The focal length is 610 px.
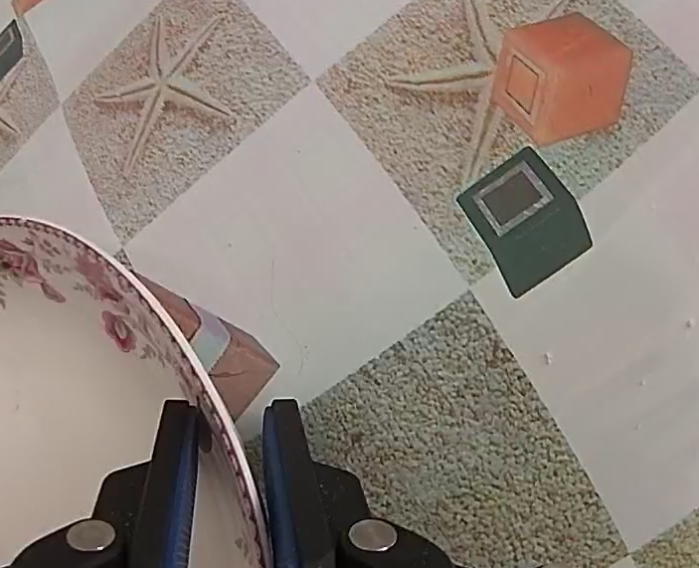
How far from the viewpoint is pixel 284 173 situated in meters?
0.140

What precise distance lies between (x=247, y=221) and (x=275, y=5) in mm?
59

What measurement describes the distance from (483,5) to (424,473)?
102 millimetres

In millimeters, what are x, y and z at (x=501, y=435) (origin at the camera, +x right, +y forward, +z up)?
(30, 113, -29)

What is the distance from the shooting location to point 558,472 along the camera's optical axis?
0.108 m

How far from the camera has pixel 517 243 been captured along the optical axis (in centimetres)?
11.8

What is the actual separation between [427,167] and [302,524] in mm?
77

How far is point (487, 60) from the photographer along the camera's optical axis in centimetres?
12.5

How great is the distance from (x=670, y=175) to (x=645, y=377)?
3.8 cm

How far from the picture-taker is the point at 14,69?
0.190 metres

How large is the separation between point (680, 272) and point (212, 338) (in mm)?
103

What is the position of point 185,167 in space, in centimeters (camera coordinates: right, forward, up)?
(-4.2, 15.0, 3.0)

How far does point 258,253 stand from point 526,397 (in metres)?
0.068

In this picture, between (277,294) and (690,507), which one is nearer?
(690,507)

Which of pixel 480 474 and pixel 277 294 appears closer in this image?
pixel 480 474

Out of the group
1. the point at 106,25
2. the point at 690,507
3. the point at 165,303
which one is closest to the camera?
the point at 690,507

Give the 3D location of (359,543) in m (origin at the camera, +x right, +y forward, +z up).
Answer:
(0.003, 0.081, -0.036)

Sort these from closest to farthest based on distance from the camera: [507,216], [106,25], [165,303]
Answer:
[507,216] → [165,303] → [106,25]

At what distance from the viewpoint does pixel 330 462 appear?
4.89 inches

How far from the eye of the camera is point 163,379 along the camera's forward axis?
0.443ft

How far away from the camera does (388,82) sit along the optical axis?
0.439 ft

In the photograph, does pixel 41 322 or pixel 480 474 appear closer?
pixel 480 474

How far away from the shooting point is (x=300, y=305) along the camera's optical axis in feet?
0.436
